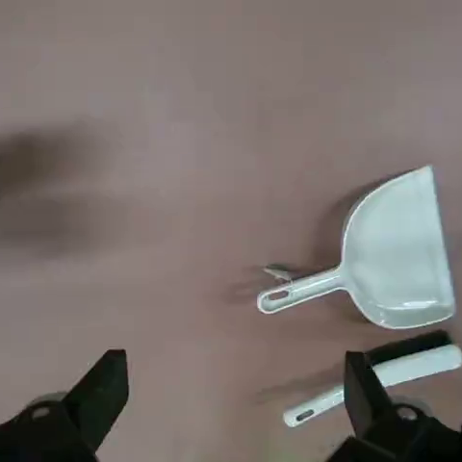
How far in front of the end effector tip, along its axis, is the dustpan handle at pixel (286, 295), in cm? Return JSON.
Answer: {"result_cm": 42.2}
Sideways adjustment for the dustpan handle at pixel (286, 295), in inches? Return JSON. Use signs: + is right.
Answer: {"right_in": 1.7}
